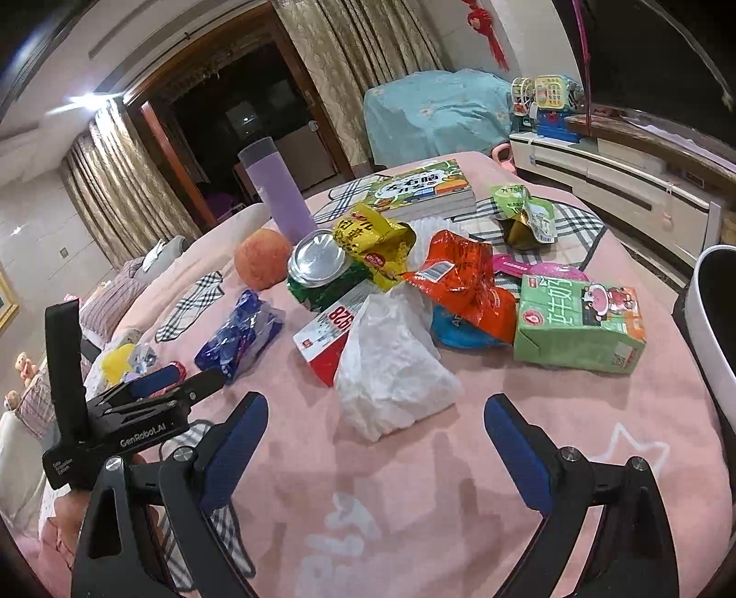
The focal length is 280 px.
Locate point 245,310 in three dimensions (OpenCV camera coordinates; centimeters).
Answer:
(-13.0, -0.6, 26.7)

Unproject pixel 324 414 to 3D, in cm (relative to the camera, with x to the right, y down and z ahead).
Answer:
(-3.6, 7.2, 19.6)

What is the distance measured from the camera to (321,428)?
0.187 metres

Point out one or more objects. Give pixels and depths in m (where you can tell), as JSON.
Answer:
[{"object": "green carton", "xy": [579, 322], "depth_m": 0.132}, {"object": "crushed green can", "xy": [322, 271], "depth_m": 0.218}, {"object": "white bin", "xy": [710, 322]}, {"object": "yellow snack bag", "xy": [370, 239], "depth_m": 0.185}, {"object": "orange wrapper", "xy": [465, 281], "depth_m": 0.170}, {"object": "white plastic bag", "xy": [391, 363], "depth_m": 0.143}]

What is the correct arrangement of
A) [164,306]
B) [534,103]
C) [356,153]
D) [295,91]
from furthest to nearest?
1. [295,91]
2. [356,153]
3. [164,306]
4. [534,103]

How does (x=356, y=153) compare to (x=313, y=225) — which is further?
(x=356, y=153)

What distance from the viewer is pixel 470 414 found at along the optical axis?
6.14 inches

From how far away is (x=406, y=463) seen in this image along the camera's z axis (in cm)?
14.8

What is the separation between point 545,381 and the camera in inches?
5.85

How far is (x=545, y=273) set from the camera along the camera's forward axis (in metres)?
0.191

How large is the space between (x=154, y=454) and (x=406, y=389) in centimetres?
30.4

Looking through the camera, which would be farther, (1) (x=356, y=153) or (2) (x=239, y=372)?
(1) (x=356, y=153)

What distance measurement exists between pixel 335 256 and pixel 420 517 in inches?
7.42

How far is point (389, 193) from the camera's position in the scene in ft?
1.320

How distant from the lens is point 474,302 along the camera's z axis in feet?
0.559

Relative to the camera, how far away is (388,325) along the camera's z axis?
0.149m

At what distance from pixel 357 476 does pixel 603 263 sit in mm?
256

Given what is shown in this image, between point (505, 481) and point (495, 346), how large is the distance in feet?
0.301
